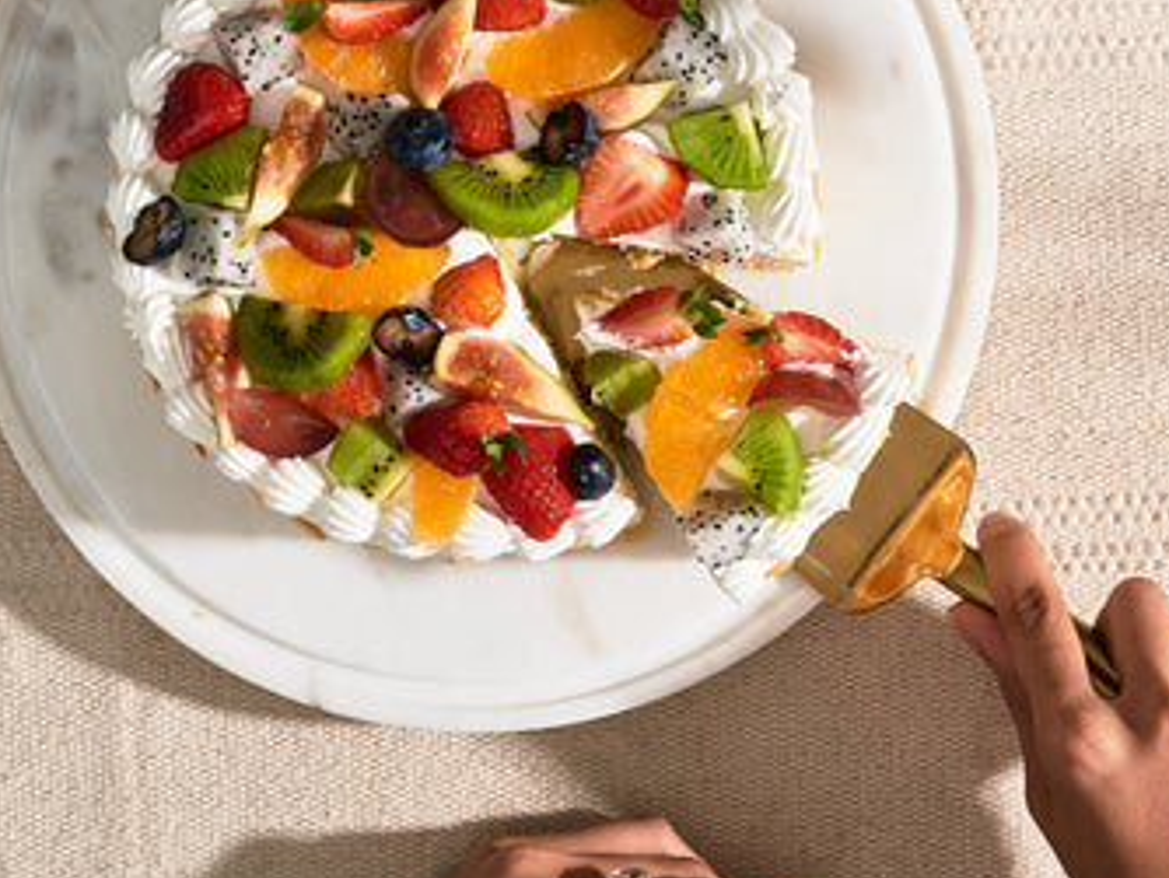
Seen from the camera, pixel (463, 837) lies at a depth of 73.1 cm.
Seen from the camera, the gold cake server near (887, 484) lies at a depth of 67.6 cm.
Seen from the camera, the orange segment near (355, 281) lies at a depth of 64.4 cm.
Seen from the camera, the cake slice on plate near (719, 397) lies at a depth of 64.8 cm.
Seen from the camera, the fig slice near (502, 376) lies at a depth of 64.8 cm.
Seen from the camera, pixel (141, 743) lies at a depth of 73.6 cm.
